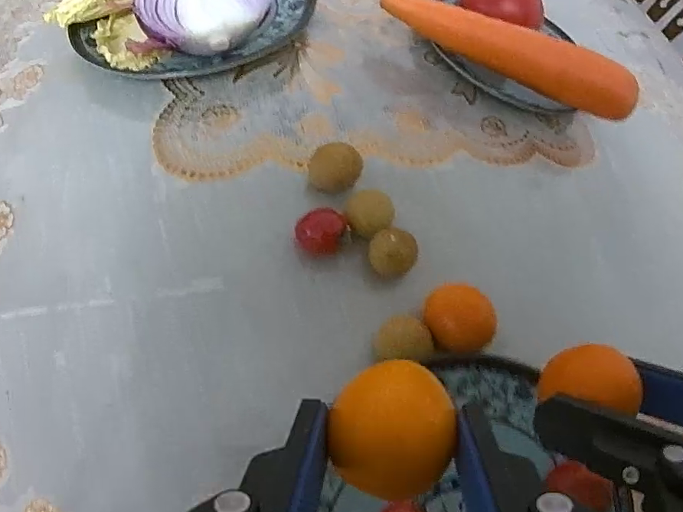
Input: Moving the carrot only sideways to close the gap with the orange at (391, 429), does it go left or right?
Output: Left
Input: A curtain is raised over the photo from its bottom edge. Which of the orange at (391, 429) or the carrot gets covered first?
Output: The orange
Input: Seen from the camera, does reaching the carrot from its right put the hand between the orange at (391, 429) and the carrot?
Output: No
